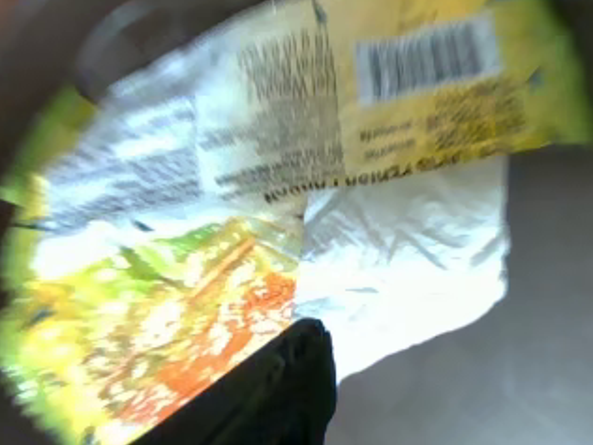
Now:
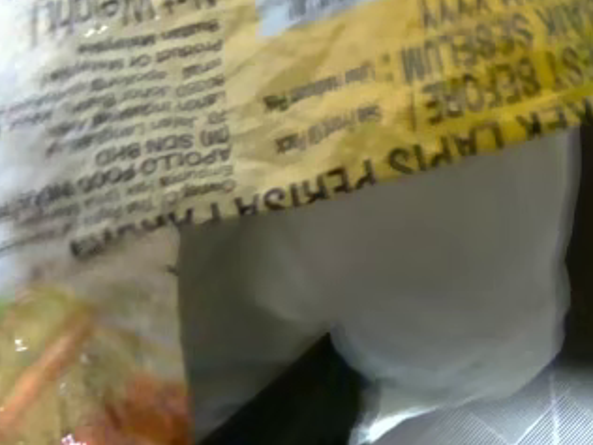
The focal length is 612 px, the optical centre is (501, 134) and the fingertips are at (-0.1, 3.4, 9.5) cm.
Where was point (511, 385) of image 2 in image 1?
[479, 313]
